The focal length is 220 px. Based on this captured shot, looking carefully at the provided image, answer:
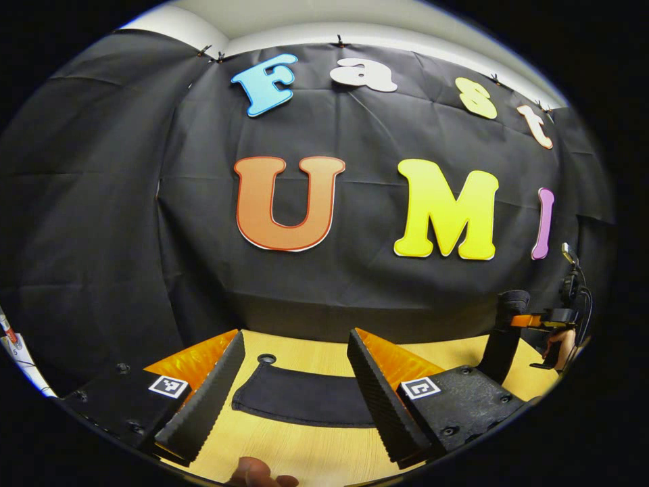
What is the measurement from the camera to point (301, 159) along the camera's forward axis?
19.81 inches

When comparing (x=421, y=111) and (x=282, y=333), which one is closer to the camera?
(x=421, y=111)

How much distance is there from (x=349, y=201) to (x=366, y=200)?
0.041 meters

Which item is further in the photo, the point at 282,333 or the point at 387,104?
the point at 282,333

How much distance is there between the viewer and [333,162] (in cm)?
49.8

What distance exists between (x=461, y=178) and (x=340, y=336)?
2.077ft

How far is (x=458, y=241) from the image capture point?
524mm

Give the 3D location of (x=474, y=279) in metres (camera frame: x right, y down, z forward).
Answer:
(0.471, 0.123, 0.546)

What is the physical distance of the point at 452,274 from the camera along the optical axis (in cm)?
54.3

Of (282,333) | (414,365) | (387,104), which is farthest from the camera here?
(282,333)

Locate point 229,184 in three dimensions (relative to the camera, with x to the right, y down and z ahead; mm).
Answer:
(-251, -180, 519)

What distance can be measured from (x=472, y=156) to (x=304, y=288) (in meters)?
0.656

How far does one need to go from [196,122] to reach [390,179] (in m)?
0.596

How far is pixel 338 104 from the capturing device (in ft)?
1.563

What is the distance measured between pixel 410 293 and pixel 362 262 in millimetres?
177

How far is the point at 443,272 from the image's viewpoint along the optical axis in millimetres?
543

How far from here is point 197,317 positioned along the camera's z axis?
1.989 ft

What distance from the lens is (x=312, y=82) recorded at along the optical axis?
0.465 m

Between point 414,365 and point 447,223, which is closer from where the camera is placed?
point 414,365

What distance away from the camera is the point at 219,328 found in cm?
64.2

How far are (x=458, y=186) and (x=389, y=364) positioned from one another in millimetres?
586

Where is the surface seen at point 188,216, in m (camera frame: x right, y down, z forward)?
(-0.381, -0.088, 0.522)

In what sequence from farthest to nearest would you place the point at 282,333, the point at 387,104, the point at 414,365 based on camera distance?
the point at 282,333
the point at 387,104
the point at 414,365
